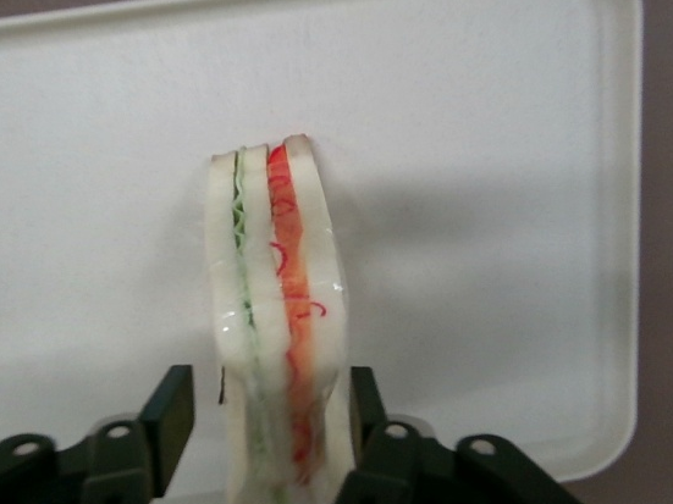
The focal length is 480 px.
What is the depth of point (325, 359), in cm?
16.0
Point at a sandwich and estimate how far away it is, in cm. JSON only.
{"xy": [279, 341], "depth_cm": 15.8}
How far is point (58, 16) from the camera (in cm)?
20.6
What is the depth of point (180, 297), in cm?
23.4
